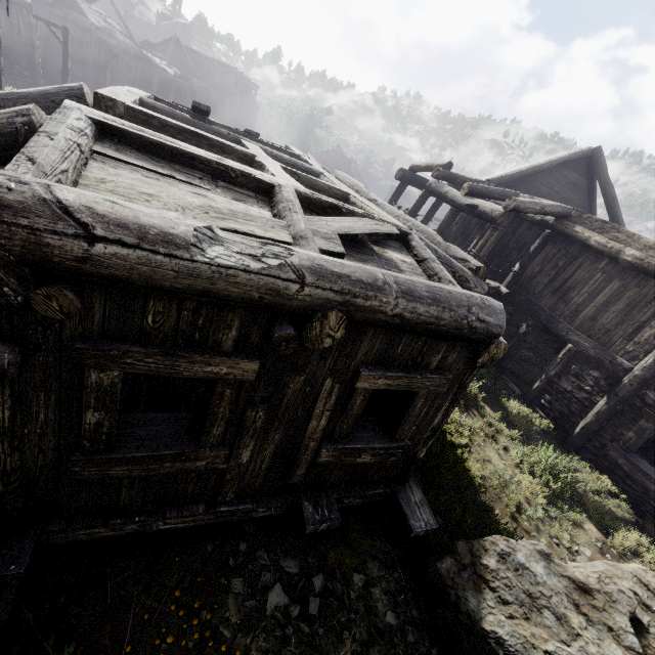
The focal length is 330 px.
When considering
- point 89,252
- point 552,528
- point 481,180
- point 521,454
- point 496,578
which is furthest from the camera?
point 481,180

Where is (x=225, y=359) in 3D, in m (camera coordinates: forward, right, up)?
(2.68, -0.83, -0.26)

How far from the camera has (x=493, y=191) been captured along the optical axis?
39.2ft

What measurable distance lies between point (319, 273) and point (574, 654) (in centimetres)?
492

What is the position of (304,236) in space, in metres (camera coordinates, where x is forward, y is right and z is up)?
(3.42, -0.24, 0.95)

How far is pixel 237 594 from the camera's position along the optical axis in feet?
11.8

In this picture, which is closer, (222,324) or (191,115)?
(222,324)

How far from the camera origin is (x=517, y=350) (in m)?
11.2

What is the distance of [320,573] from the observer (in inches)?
157

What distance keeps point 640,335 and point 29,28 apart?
115 feet

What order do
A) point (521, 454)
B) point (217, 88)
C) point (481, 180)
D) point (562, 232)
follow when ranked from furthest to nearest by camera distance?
point (217, 88), point (481, 180), point (562, 232), point (521, 454)

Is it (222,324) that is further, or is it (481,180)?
(481,180)

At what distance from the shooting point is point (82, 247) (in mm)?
1909

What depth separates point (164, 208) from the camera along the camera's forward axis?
2928 mm

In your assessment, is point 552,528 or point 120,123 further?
point 552,528

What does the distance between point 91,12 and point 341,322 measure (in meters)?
42.8

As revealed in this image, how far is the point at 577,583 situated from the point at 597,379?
676 centimetres

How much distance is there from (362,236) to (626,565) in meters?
5.69

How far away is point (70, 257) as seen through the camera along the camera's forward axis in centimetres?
190

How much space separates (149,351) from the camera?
7.99 feet

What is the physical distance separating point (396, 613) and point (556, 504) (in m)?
4.89

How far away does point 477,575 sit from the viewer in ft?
13.5

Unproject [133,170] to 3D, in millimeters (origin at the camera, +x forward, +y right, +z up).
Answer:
(3225, -1910, 1547)
